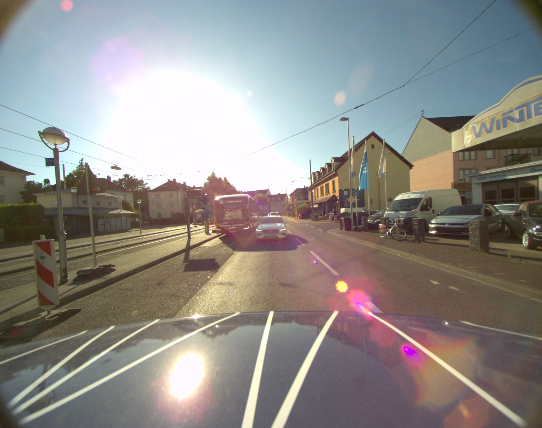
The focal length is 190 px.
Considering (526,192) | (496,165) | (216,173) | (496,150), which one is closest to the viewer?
(496,150)

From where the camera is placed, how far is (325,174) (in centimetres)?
3680

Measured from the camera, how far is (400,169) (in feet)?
95.3

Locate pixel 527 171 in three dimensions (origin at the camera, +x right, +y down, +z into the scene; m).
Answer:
(17.82, -3.09, 13.28)

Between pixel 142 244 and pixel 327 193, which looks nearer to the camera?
pixel 142 244

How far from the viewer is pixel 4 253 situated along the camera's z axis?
12.3 meters

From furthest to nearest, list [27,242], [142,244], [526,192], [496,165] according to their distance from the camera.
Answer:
[496,165]
[27,242]
[526,192]
[142,244]

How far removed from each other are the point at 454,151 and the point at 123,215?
37.9 m

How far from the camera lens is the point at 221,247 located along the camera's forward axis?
1020 centimetres

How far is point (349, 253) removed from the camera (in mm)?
7670

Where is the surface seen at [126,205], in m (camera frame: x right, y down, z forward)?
(-42.59, -3.18, 55.67)

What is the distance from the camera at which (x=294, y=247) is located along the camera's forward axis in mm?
9469

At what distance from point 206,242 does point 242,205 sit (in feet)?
12.3

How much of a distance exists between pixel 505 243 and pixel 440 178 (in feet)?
102

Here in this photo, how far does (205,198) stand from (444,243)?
52.8 metres

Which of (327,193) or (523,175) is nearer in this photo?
(523,175)

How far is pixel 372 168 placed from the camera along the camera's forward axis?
28888mm

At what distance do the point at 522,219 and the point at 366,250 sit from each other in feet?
15.7

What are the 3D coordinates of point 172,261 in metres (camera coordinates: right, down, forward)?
(-3.96, 1.80, 7.57)

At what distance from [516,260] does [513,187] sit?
14.6 m

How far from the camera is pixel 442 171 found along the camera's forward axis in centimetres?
3101

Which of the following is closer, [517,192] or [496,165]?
[517,192]

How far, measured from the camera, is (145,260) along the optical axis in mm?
7217
